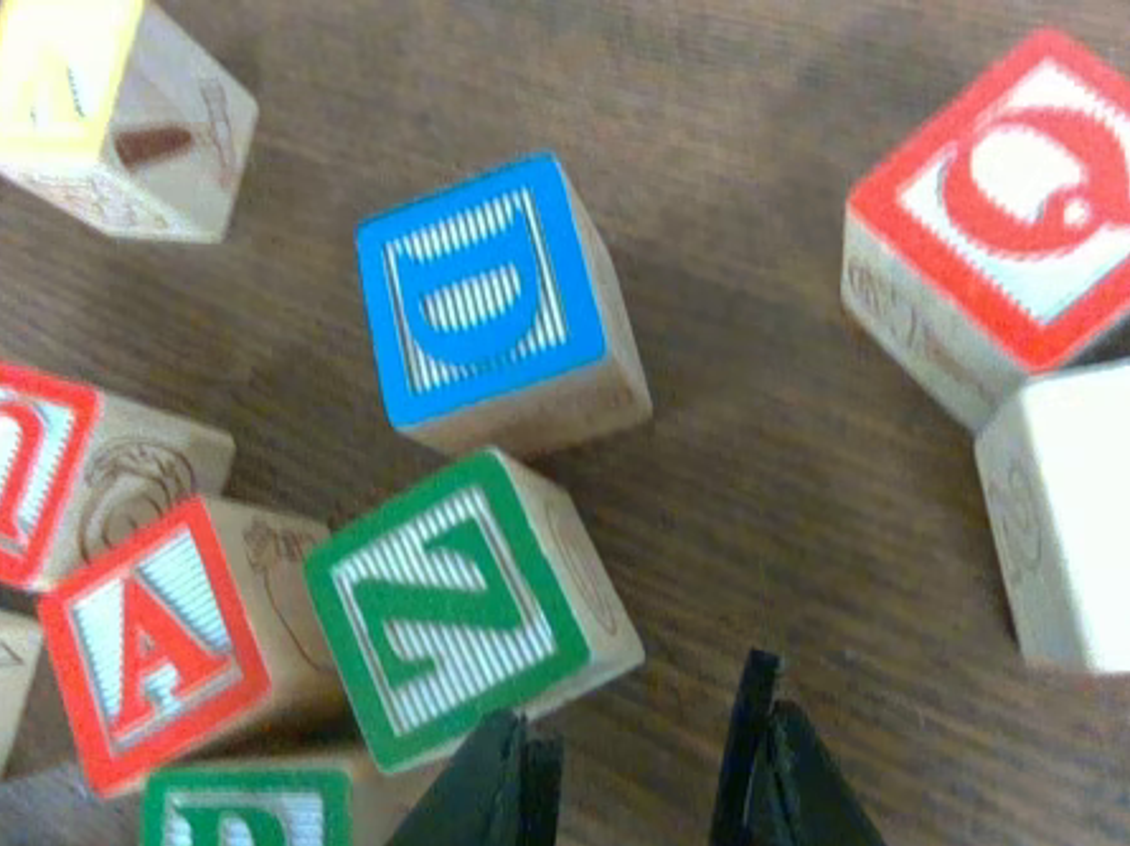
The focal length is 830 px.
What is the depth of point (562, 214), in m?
0.104
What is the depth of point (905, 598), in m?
0.112
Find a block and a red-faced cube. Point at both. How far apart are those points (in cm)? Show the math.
Block: at (1057, 194), depth ≈ 8.8 cm
Red-faced cube: at (181, 623), depth ≈ 10.7 cm
Offset across the image ≈ 11.5 cm
Depth offset = 10.7 - 8.8 = 1.9 cm
Straight-line distance = sqrt(offset across the image^2 + depth offset^2) = sqrt(11.5^2 + 1.9^2) = 11.7 cm
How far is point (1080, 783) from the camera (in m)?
0.103
